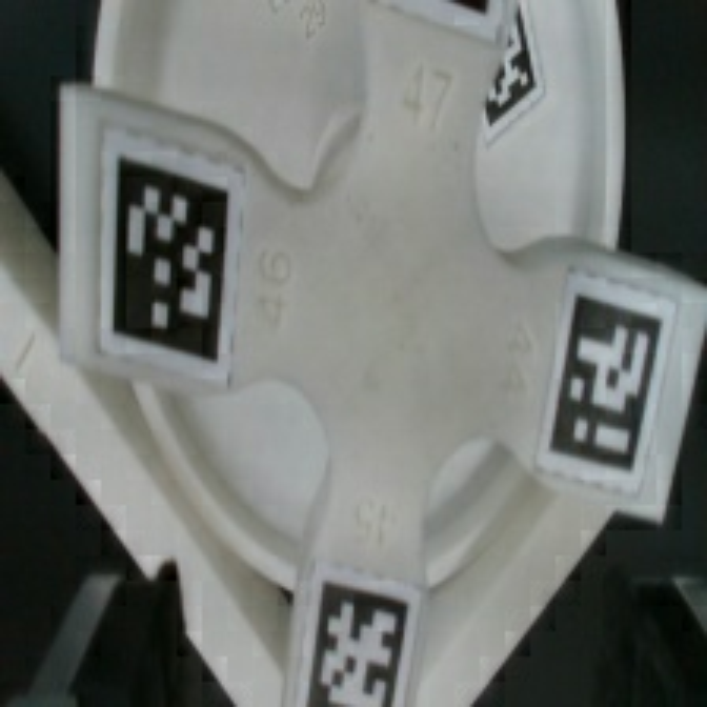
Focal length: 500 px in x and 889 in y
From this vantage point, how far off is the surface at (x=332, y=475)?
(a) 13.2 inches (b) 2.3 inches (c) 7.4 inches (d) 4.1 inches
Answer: d
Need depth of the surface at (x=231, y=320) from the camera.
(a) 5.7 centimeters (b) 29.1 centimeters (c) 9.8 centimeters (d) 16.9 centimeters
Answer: c
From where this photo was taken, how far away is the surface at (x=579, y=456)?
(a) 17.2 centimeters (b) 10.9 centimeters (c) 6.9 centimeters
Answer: b
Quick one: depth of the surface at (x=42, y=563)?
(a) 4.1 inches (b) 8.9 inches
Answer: b
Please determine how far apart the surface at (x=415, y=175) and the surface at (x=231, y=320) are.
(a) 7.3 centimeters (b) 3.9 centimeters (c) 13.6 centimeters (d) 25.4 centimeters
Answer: b
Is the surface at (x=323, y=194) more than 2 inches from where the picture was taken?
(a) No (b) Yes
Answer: b
